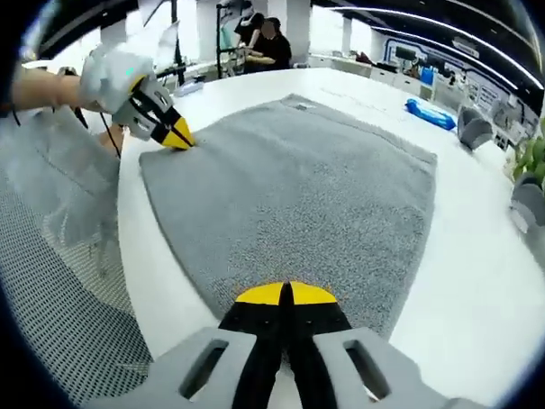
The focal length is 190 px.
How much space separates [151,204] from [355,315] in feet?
0.728

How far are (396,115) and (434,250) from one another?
15.48 inches

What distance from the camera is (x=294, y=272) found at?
0.130 m

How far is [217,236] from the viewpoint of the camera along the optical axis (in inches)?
6.08

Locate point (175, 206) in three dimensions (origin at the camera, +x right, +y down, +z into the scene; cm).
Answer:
(-10.1, 0.3, 18.0)

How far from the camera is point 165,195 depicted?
19.2 centimetres

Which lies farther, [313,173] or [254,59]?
[254,59]

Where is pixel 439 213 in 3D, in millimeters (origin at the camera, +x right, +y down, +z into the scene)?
(186, 13, 153)

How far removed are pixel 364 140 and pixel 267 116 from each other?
0.586 feet

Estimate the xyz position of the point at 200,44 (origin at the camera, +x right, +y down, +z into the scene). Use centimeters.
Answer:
(-170.3, -360.6, 294.1)

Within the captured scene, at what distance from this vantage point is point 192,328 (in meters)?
0.102

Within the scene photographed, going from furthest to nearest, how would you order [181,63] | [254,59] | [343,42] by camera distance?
[343,42] → [254,59] → [181,63]

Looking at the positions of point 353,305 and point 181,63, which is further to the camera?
point 181,63

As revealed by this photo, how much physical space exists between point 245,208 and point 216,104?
0.360 meters

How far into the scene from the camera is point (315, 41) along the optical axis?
144.05 inches

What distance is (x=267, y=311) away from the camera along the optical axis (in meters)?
0.076

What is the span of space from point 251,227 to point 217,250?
0.115ft

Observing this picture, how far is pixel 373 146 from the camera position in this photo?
247 mm

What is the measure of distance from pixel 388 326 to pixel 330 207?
0.116 meters

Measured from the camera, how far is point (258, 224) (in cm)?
16.1

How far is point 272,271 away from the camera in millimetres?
132

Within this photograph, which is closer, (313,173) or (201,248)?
(201,248)

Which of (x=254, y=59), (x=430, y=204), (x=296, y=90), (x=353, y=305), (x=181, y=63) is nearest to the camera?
(x=353, y=305)
